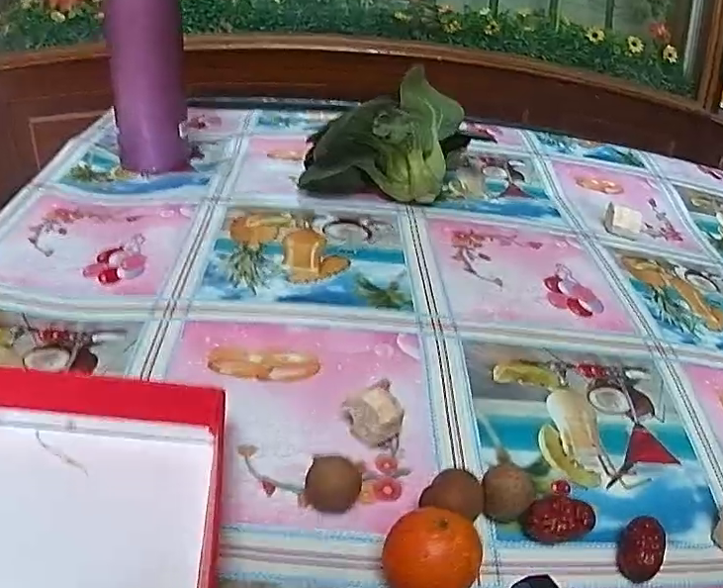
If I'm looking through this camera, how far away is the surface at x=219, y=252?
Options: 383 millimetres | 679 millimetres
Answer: 383 millimetres
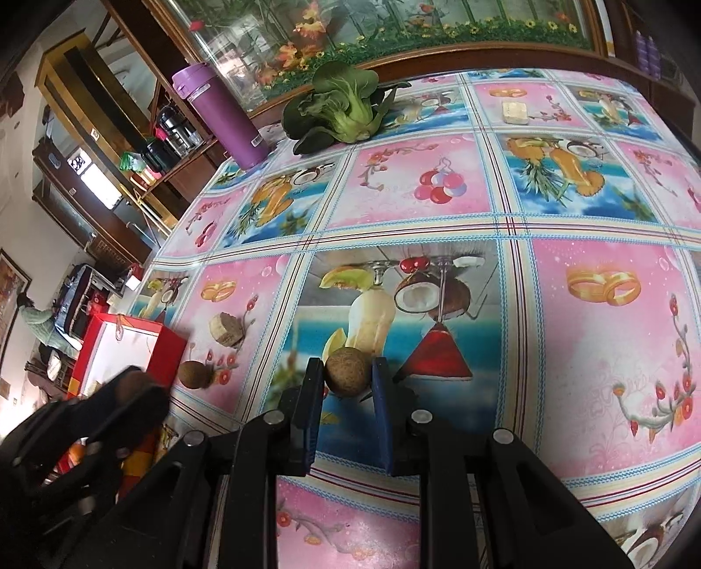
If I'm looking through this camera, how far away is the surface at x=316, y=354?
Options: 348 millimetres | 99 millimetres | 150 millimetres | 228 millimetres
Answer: 150 millimetres
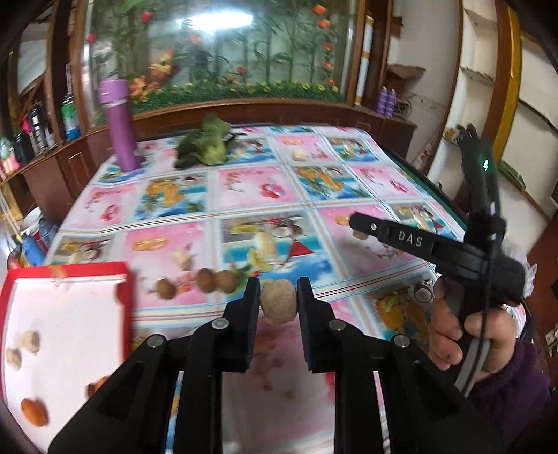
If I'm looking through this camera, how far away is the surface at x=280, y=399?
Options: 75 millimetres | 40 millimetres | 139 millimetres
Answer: 139 millimetres
